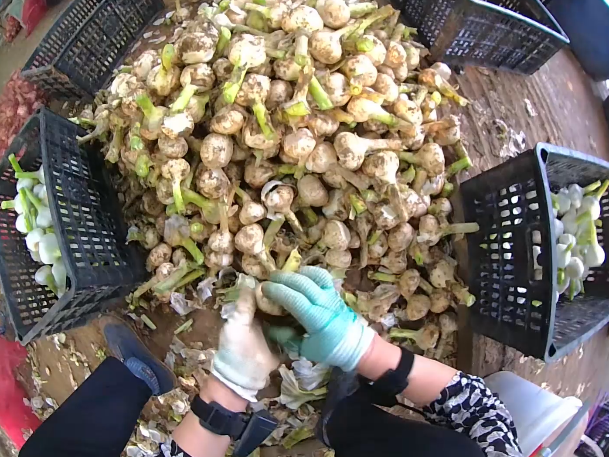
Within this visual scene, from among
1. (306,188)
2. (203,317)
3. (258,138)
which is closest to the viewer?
(258,138)

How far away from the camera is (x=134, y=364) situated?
422 mm

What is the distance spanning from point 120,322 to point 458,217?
0.767 meters

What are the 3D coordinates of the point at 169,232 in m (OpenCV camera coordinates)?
(-0.254, 0.006, 0.461)

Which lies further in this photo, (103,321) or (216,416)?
(103,321)

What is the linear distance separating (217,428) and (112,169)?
59.3 centimetres

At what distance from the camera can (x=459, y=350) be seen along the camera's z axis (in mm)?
480

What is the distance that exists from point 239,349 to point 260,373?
0.046m

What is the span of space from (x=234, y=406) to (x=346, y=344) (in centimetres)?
15.2

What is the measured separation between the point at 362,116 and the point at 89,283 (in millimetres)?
503

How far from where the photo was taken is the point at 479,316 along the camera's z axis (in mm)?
413

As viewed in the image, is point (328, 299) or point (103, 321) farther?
point (103, 321)

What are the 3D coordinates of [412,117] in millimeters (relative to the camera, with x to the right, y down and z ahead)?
(177, -179, 385)

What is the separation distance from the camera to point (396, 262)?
1.627 feet

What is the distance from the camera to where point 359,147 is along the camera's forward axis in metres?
0.386

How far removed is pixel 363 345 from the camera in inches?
11.38

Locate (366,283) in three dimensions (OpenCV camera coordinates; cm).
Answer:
(12.7, 11.0, 52.8)

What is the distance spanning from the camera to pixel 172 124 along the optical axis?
318 millimetres

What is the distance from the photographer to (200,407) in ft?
0.798

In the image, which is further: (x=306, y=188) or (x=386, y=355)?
(x=306, y=188)

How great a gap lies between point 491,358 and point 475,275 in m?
0.217

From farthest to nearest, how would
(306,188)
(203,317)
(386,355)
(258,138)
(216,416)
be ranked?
(203,317)
(306,188)
(258,138)
(386,355)
(216,416)

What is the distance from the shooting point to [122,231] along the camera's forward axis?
0.506 m
